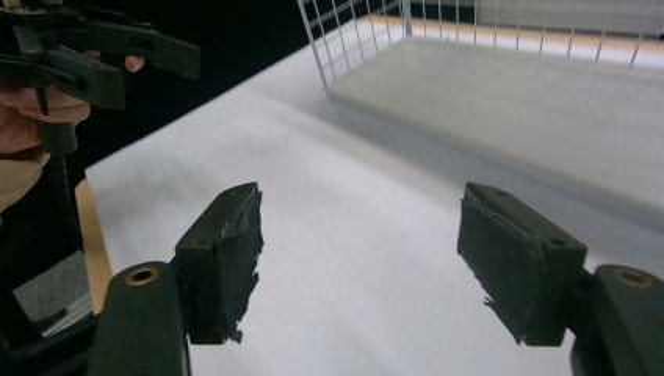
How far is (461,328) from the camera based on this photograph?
0.639 feet

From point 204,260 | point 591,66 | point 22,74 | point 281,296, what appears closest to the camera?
point 204,260

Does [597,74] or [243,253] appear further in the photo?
[597,74]

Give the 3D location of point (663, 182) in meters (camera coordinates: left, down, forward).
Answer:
(-0.205, -0.003, 0.209)

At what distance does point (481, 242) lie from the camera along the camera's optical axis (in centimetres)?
8.8

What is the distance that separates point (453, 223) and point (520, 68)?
19.9 centimetres

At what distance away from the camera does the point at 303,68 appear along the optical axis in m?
0.51

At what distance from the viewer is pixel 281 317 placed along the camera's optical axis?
232 millimetres

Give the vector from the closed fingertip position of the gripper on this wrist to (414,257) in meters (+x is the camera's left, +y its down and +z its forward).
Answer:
(-0.049, 0.042, 0.124)

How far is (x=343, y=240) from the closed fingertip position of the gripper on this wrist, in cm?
15.6

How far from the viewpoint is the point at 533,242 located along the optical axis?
0.229 ft

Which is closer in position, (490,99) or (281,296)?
(281,296)

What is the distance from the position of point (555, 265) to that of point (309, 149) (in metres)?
0.31

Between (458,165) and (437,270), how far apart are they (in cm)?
10.2

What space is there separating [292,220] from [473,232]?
8.55 inches

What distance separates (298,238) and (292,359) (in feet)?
0.31

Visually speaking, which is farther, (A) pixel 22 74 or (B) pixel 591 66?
(B) pixel 591 66

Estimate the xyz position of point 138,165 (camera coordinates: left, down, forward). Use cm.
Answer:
(24.7, -2.9, 43.4)

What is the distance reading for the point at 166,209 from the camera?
355 mm

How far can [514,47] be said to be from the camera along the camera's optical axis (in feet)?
1.22

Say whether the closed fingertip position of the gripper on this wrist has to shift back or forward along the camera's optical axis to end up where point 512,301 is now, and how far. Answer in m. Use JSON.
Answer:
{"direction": "back", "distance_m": 0.037}

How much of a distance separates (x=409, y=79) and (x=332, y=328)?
11.22 inches

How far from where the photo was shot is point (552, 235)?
7.0cm

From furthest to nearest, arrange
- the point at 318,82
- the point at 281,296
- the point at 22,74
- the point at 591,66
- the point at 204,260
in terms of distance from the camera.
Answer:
1. the point at 318,82
2. the point at 591,66
3. the point at 281,296
4. the point at 22,74
5. the point at 204,260

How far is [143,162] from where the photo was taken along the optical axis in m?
0.44

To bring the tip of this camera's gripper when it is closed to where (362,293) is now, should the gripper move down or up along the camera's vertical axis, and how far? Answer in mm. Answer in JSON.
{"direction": "down", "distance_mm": 64}

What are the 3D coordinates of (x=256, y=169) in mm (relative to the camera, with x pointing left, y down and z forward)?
(80, -19, 362)
